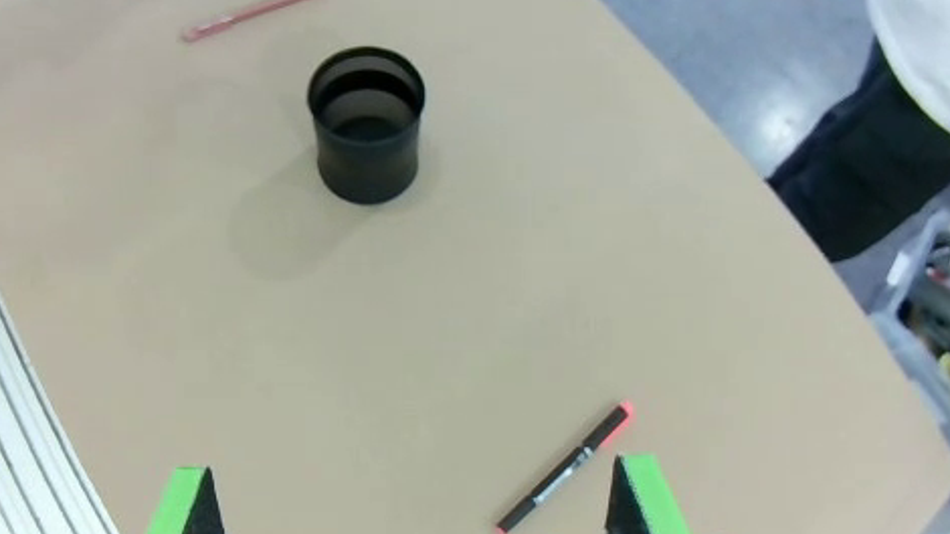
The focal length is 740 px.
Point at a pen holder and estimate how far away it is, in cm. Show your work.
Pixel: (368, 92)
Endpoints: (365, 47), (365, 203)
Size in pixels = 203 - 47 = 156 px
Actual size ≈ 12.0 cm
Distance = focal length × actual size / size in pixels = 740 × 12.0 / 156 = 56.9 cm
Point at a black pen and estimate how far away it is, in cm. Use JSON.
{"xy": [619, 415], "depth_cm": 52.0}
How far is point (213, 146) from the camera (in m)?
0.60
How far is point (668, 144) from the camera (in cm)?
61.0
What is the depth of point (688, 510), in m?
0.51
